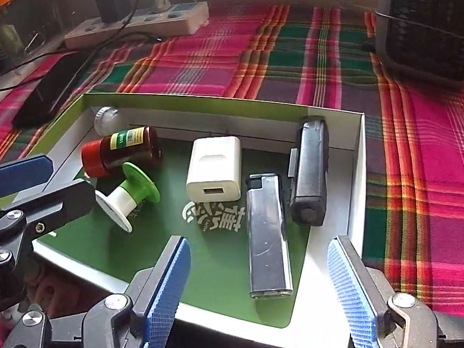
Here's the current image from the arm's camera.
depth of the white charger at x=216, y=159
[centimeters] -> About 18.8 centimeters from the camera.
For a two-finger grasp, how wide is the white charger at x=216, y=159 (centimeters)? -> 3.3 centimeters
